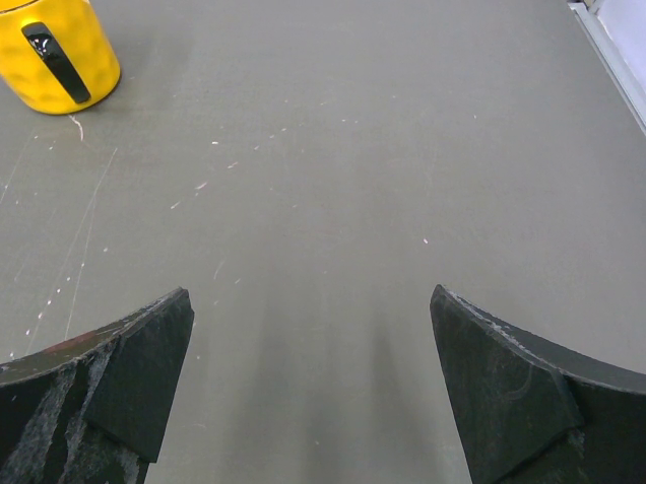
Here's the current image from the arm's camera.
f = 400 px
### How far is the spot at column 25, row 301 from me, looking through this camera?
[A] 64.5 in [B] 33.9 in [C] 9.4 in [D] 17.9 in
[C]

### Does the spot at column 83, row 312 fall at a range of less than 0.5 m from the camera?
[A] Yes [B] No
[A]

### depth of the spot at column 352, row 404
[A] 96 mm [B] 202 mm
[B]

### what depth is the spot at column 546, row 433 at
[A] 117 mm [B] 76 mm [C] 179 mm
[B]

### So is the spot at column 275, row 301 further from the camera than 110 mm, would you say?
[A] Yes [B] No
[A]

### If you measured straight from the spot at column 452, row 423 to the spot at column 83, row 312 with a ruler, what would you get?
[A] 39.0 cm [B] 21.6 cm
[B]

